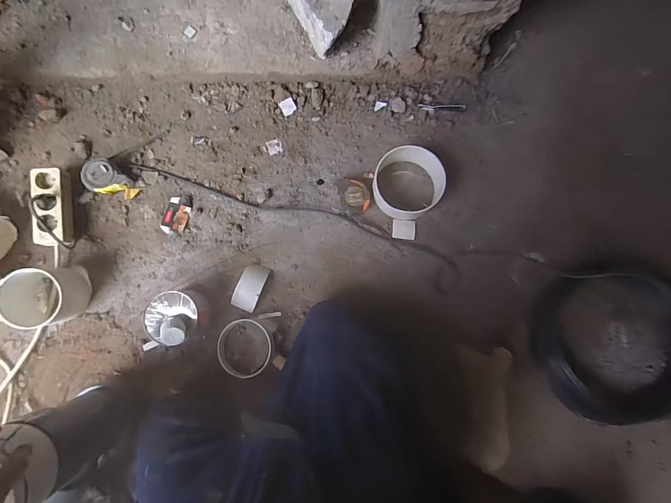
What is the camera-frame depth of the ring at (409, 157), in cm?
74.8
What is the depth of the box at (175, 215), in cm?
77.6
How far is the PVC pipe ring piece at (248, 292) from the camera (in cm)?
74.9
